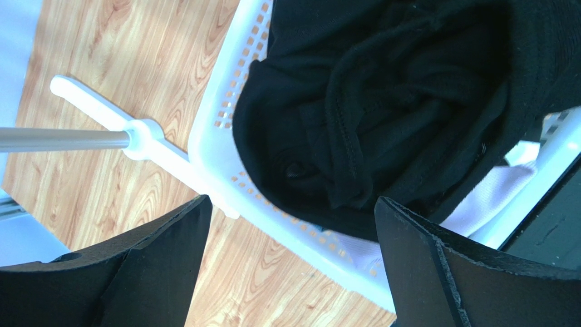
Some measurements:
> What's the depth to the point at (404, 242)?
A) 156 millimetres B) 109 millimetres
B)
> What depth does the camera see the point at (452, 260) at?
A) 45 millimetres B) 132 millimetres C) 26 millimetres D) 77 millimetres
D)
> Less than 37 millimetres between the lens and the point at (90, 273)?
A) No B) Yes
A)
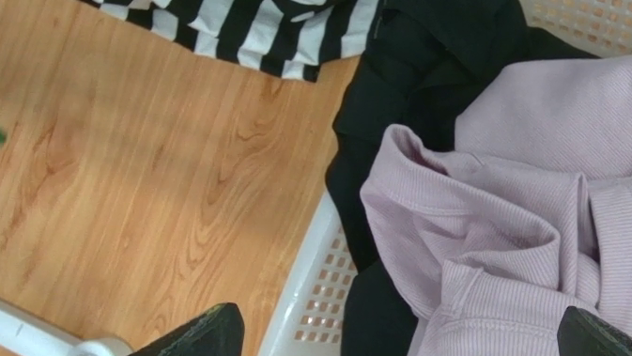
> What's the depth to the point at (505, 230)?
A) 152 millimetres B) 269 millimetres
B)
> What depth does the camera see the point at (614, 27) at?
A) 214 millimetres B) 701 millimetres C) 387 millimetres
C)
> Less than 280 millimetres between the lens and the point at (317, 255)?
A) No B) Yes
A)
